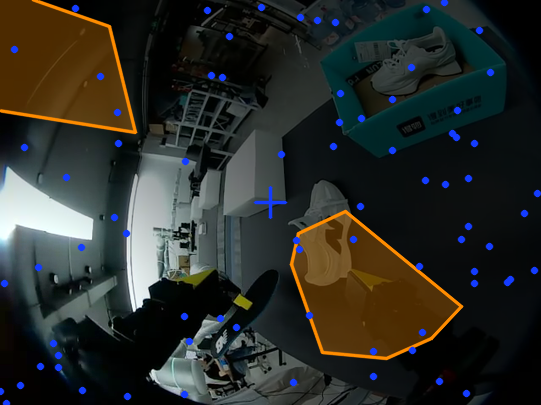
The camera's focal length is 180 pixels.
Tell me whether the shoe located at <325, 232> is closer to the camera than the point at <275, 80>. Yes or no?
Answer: yes
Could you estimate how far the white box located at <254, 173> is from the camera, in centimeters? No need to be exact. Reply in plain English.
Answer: Roughly 64 cm from the viewpoint.
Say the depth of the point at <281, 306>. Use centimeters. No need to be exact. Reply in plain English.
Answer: The point at <281, 306> sits about 66 cm away.
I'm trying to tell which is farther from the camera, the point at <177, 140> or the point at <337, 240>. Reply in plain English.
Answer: It's the point at <177, 140>.
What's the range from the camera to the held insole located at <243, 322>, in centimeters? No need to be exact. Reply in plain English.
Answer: The depth is 31 cm.
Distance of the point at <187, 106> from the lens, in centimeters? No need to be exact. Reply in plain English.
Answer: Close to 270 cm.
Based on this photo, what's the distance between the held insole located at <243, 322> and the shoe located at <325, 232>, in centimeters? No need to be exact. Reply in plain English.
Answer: Close to 28 cm.
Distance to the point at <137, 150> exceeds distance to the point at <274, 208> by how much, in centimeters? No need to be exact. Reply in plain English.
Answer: Just about 271 cm.
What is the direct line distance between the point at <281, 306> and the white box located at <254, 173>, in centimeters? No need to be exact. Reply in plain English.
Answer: Close to 55 cm.
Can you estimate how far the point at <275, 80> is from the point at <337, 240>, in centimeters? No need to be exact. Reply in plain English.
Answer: 330 cm
